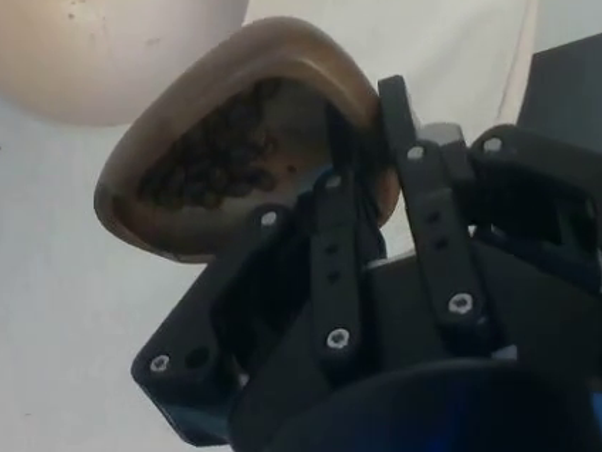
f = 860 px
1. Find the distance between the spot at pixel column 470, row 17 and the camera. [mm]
506 millimetres or so.
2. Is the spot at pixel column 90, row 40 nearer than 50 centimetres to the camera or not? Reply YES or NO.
YES
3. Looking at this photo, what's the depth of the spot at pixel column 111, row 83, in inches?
It's about 15.3 inches away.
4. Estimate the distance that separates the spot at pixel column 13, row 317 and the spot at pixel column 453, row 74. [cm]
Best guess: 30.3 centimetres.
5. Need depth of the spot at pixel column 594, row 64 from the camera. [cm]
The camera is 132.4 centimetres from the spot at pixel column 594, row 64.
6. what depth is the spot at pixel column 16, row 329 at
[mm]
Close to 519 millimetres.
